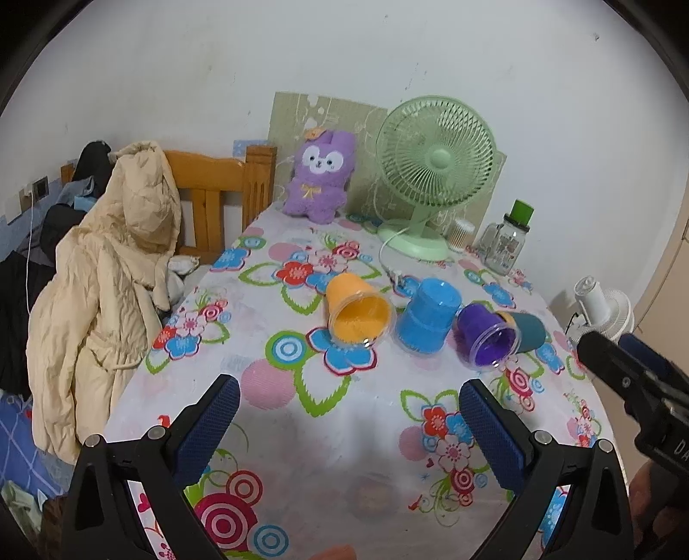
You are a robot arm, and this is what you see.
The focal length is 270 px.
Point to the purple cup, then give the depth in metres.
(487,335), 0.28 metres

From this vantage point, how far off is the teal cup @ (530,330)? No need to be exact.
0.33 metres

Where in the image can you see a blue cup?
(426,315)

